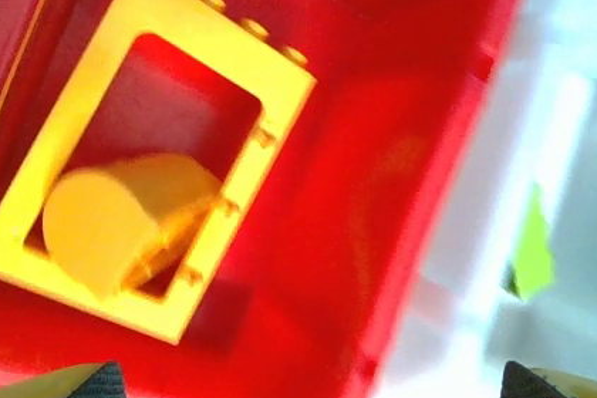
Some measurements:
Would a gripper entering from the right border of the photo reach the rounded orange lego near [121, 225] sooner than one entering from the left border?
no

Which direction, left or right, do you sweep the rounded orange lego near [121, 225] to get it closer to the gripper, as the camera sees it?
right

